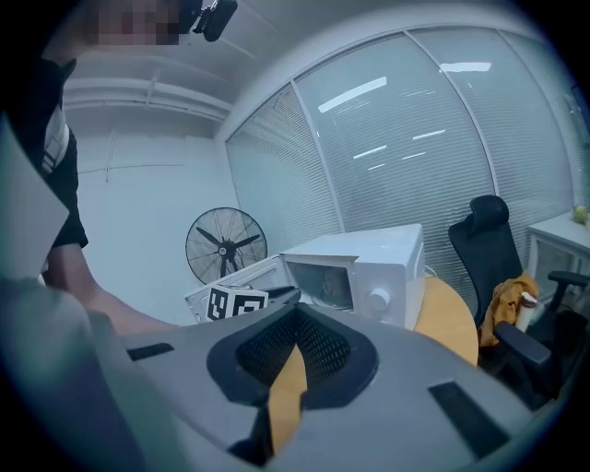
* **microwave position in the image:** x=369, y=268
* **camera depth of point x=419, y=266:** 27 cm
